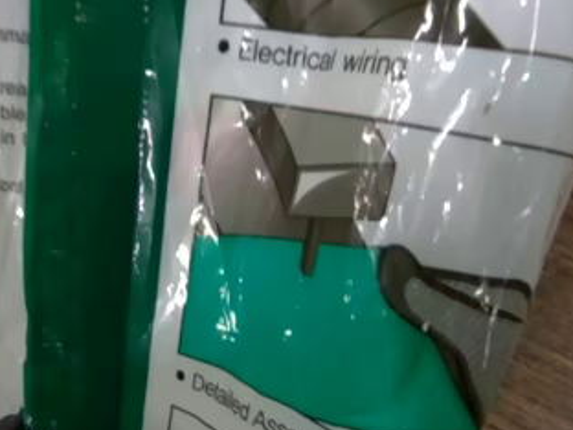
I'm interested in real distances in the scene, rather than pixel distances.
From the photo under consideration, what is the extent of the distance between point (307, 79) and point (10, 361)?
6.9 cm

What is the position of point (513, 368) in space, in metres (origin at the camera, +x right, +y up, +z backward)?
(0.035, -0.024, -0.095)

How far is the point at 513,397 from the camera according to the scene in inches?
3.77

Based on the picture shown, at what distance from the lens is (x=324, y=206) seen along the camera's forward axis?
73 millimetres

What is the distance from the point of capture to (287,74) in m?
0.07

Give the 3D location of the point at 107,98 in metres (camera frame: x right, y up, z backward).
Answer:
(-0.025, 0.016, -0.080)

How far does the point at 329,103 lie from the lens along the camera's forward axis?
0.07 m

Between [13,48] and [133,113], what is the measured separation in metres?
0.03

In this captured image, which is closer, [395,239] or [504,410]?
[395,239]

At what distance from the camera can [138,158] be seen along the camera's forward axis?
79mm

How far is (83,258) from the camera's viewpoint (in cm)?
8.4

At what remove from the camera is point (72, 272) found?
0.08 meters

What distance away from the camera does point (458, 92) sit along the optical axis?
72 millimetres

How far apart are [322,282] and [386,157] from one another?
1.7 centimetres

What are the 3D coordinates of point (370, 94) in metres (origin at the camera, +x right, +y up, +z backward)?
(0.010, 0.014, -0.071)

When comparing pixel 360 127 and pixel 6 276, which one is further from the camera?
pixel 6 276

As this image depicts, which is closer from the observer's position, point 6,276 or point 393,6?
point 393,6

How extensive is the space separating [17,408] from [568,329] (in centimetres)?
9.0

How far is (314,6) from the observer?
0.07 meters

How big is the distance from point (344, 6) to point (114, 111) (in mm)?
33

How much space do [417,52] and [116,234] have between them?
0.149 ft
